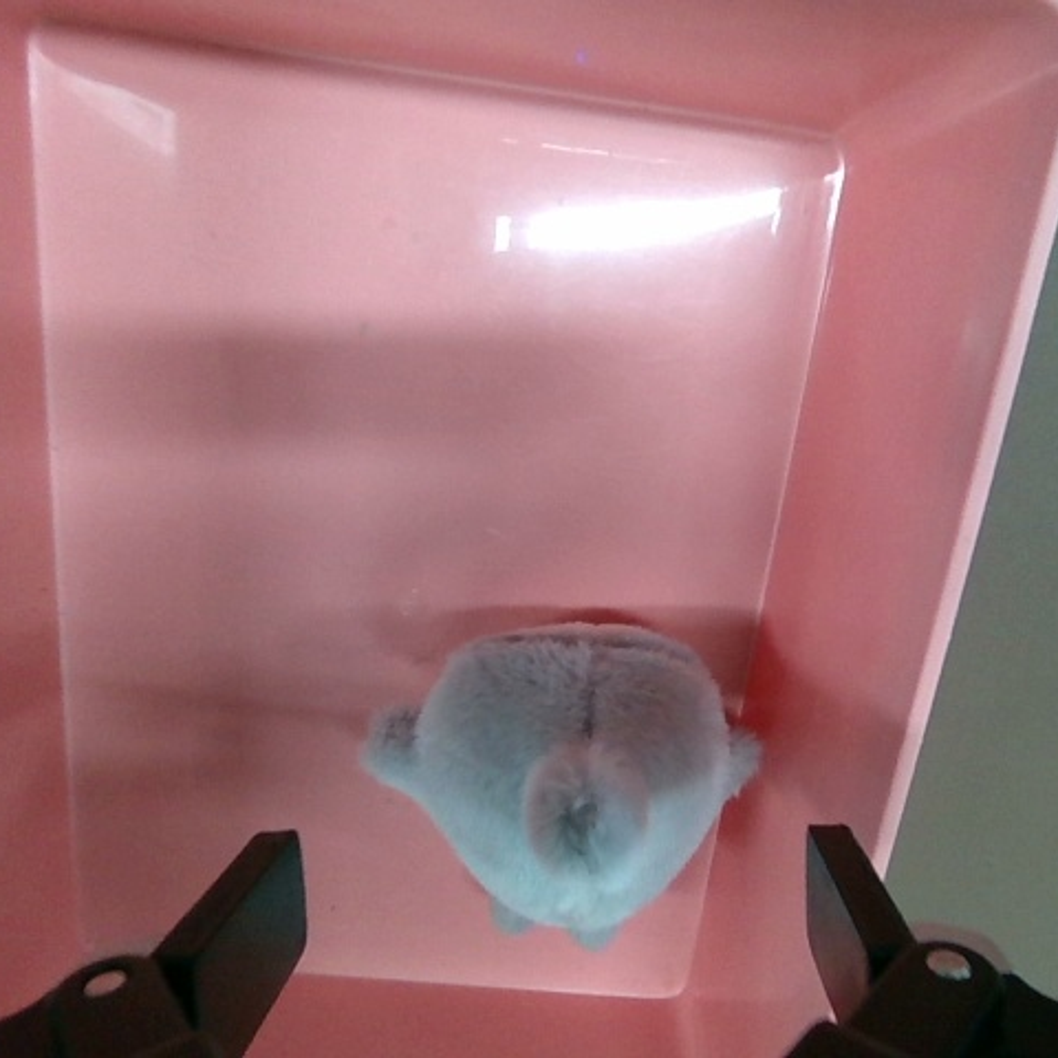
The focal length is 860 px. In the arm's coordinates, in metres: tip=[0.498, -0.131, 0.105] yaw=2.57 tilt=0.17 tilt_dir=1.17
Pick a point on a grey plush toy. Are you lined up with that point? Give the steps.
Grey plush toy: at (574, 759)
Going straight down, the gripper lands at: (558, 761)
Error right in the picture ≈ 0.004 m
Error up in the picture ≈ 0.000 m
Picture right, in the arm's axes = (cos(yaw), sin(yaw)) = (cos(2.57), sin(2.57)) = (-0.841, 0.541)
Picture up, in the arm's axes = (-sin(yaw), cos(yaw)) = (-0.541, -0.841)
Move = error right * picture right + error up * picture up = 0.004 * (-0.841, 0.541) + 0.000 * (-0.541, -0.841) = (-0.003, 0.002) m
New position = tip + move = (0.498, -0.131) + (-0.003, 0.002) = (0.495, -0.129) m
Distance to move = sqrt((-0.003)^2 + 0.002^2) = 0.004 m
Lined up (within 0.02 m)? 0.004 < 0.02, so yes
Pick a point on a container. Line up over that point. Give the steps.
Container: at (349, 340)
Going straight down, the gripper lands at: (558, 761)
Error right in the picture ≈ -0.058 m
Error up in the picture ≈ 0.089 m
Picture right, in the arm's axes = (cos(yaw), sin(yaw)) = (cos(2.57), sin(2.57)) = (-0.841, 0.541)
Picture up, in the arm's axes = (-sin(yaw), cos(yaw)) = (-0.541, -0.841)
Move = error right * picture right + error up * picture up = -0.058 * (-0.841, 0.541) + 0.089 * (-0.541, -0.841) = (0.001, -0.106) m
New position = tip + move = (0.498, -0.131) + (0.001, -0.106) = (0.499, -0.237) m
Distance to move = sqrt(0.001^2 + (-0.106)^2) = 0.106 m
Lined up already (within 0.02 m)? 0.106 >= 0.02, so no
